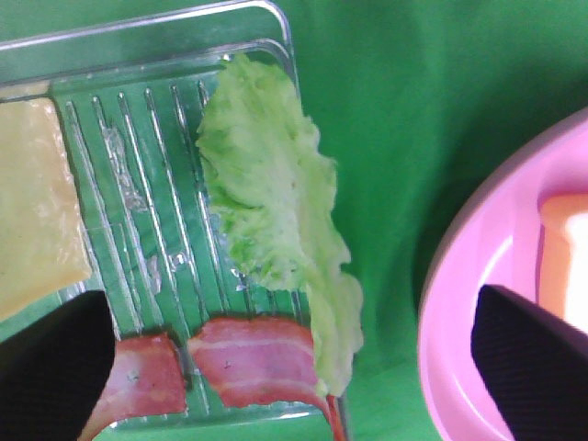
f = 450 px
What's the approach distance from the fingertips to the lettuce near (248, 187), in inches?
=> Approximately 3.0 in
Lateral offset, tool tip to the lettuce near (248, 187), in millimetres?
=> 17 mm left
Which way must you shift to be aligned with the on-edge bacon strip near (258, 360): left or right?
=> Left
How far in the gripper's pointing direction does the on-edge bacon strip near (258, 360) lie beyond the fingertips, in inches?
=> Approximately 3.0 in
